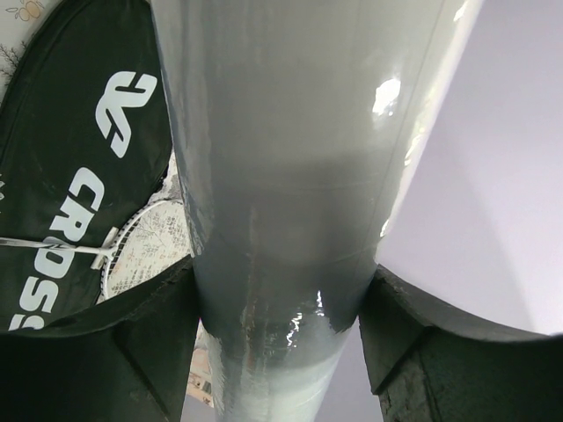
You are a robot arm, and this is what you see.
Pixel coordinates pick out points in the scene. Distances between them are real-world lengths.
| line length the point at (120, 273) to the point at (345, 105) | 0.533m |
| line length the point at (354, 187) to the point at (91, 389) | 0.065m |
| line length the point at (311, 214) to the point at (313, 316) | 0.040m |
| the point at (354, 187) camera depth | 0.075m |
